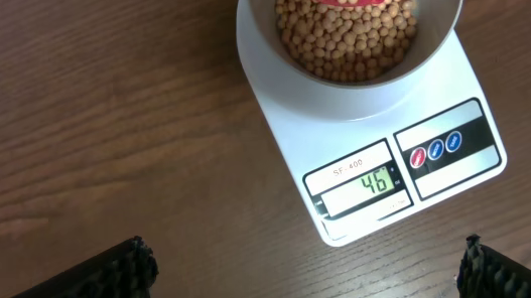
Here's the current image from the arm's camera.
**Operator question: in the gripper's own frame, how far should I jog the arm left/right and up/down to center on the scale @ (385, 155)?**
right 0.056 m / down 0.039 m

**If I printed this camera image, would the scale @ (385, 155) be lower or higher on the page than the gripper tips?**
higher

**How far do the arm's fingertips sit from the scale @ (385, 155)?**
0.158 m

